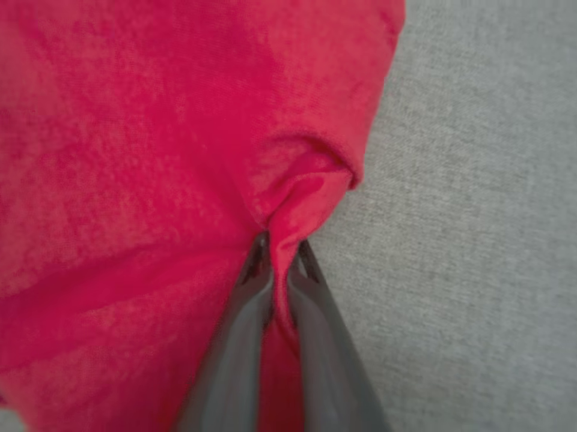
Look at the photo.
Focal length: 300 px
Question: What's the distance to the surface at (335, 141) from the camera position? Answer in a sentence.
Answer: It's about 92 mm away.

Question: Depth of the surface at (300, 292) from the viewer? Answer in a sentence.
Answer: The depth is 75 mm.

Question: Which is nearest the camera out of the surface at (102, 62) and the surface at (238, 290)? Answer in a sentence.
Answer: The surface at (238, 290) is the nearer one.

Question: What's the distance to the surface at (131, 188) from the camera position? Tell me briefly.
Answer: Looks like 94 mm.

